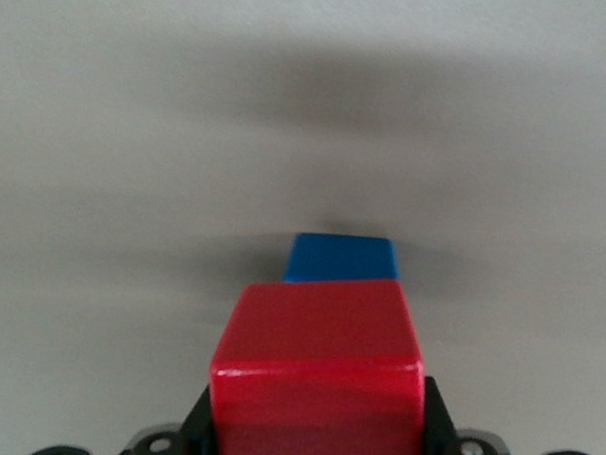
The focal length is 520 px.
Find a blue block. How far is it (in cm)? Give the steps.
Position in the image: (323, 257)
Edge pixels: (289, 257), (395, 257)
Span in pixels = 395 − 289 = 106 px
Actual span ≈ 4.8 cm
Depth = focal length × actual span ÷ span in pixels = 520 × 4.8 ÷ 106 = 23.5 cm
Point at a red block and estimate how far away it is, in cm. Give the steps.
Position in the image: (316, 367)
Edge pixels: (213, 409), (422, 402)
Span in pixels = √((422 − 213)² + (409 − 402)²) = 209 px
Actual span ≈ 4.9 cm
Depth = focal length × actual span ÷ span in pixels = 520 × 4.9 ÷ 209 = 12.2 cm
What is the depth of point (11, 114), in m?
0.235
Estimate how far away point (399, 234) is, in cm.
25.8
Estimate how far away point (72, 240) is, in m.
0.257
